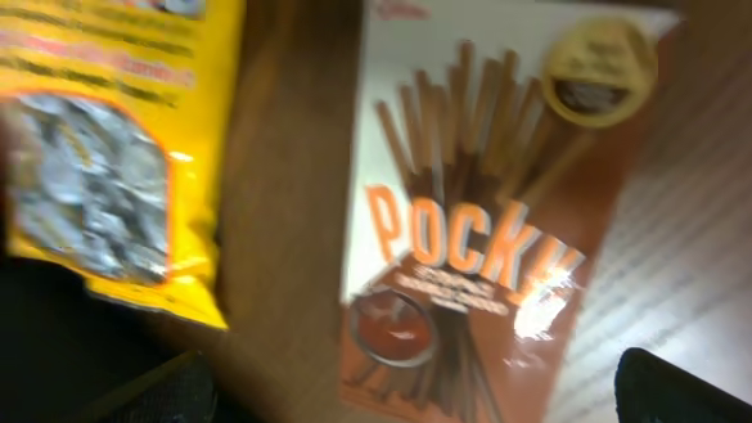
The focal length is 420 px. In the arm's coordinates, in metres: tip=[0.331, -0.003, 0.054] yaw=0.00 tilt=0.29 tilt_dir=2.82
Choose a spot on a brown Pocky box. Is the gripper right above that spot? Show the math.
Brown Pocky box: at (509, 82)
Where the gripper would land: (444, 295)
Offset right in the picture ~ 0.015 m
Offset up in the picture ~ 0.064 m
Picture right, in the arm's axes = (cos(yaw), sin(yaw)) = (cos(0.00), sin(0.00)) = (1.000, 0.000)
Picture up, in the arm's axes = (-sin(yaw), cos(yaw)) = (0.000, 1.000)
Move = offset right * picture right + offset up * picture up = 0.015 * (1.000, 0.000) + 0.064 * (0.000, 1.000) = (0.015, 0.064) m
Goal = tip + move = (0.331, -0.003) + (0.015, 0.064) = (0.346, 0.061) m
Length of the move = sqrt(0.015**2 + 0.064**2) = 0.066 m
Lined up (within 0.02 m)? 0.066 >= 0.02, so no
